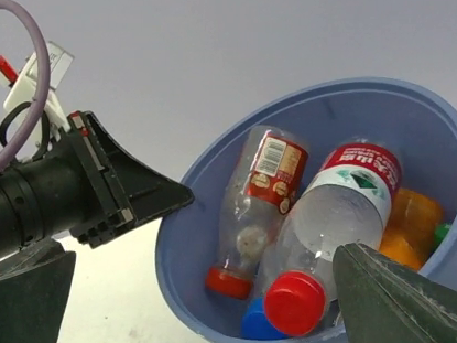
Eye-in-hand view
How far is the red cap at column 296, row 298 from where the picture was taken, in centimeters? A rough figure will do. 28 centimeters
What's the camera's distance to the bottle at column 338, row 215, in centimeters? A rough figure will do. 33 centimeters
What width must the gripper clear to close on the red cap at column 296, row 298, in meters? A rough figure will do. 0.03 meters
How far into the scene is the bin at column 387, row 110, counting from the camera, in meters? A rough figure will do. 0.39 meters
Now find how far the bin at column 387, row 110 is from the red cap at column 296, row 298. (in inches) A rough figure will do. 8 inches
